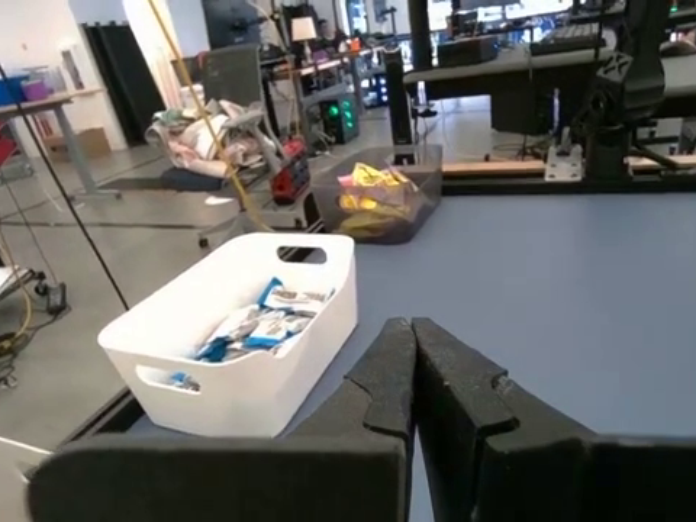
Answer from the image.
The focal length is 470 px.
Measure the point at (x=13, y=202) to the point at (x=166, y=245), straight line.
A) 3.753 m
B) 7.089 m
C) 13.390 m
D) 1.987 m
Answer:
D
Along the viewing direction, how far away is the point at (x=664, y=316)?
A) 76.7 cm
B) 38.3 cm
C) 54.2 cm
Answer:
B
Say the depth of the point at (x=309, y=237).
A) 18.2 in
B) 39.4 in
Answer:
A
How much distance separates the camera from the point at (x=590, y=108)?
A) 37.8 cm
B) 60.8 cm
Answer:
B
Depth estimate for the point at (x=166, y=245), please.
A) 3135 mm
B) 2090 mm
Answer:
A
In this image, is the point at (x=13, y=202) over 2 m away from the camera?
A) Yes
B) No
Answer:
A
